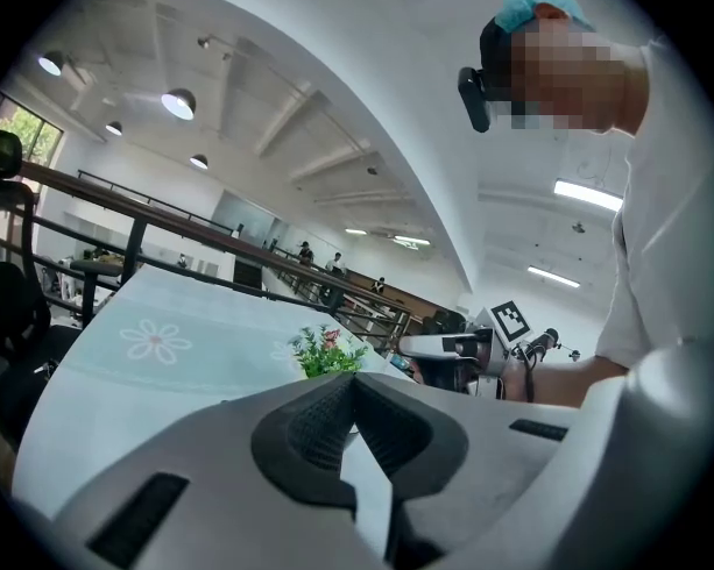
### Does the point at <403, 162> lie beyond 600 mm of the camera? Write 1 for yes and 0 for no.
1

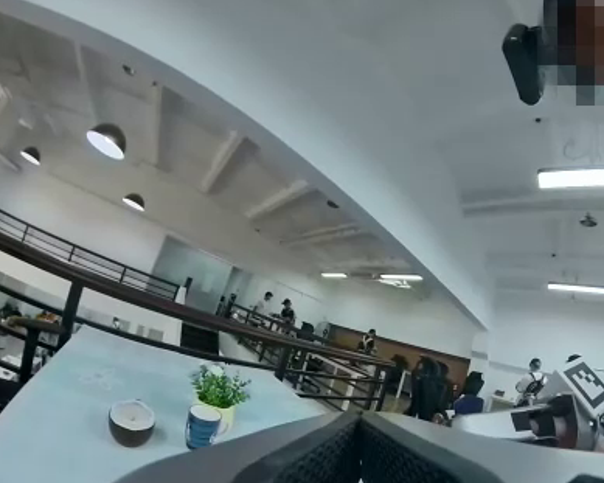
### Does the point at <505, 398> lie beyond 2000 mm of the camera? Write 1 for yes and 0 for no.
1

